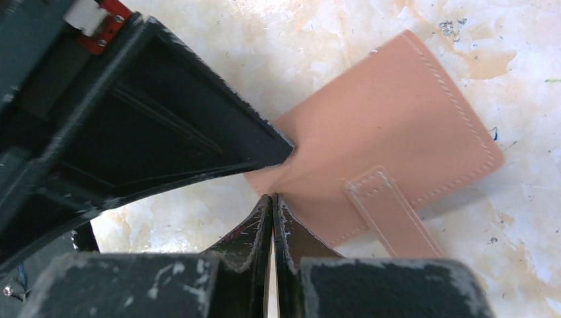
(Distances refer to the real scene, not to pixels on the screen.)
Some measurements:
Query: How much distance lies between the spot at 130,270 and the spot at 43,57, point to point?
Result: Approx. 8.3 centimeters.
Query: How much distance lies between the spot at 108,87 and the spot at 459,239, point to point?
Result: Approx. 17.3 centimeters.
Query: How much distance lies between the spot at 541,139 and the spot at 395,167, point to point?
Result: Approx. 7.2 centimeters.
